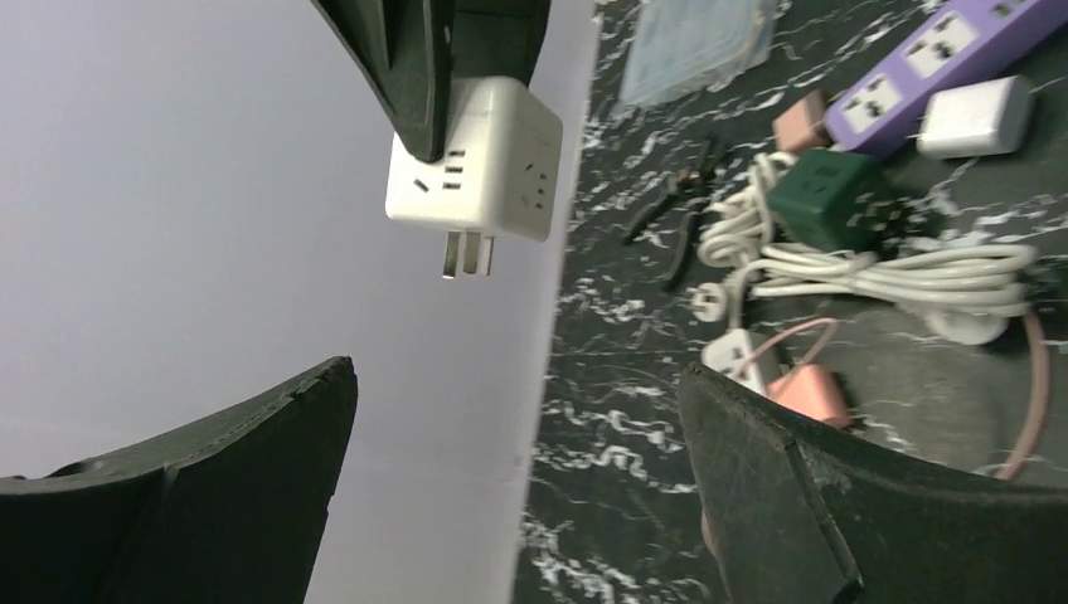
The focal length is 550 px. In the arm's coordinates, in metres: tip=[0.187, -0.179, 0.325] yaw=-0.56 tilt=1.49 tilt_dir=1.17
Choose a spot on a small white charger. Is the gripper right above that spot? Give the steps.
Small white charger: at (476, 195)
Going straight down, the gripper lands at: (1038, 487)
Error right in the image ≈ -0.025 m
Error up in the image ≈ 0.080 m
Image right, in the arm's axes = (cos(yaw), sin(yaw)) = (cos(-0.56), sin(-0.56)) = (0.847, -0.531)
Image up, in the arm's axes = (-sin(yaw), cos(yaw)) = (0.531, 0.847)
Move = error right · image right + error up · image up = -0.025 · (0.847, -0.531) + 0.080 · (0.531, 0.847) = (0.021, 0.081) m
Goal = tip + move = (0.187, -0.179) + (0.021, 0.081) = (0.208, -0.098) m
Distance to move = √(0.021² + 0.081²) = 0.084 m
Lined up (within 0.02 m)? 0.084 ≥ 0.02, so no
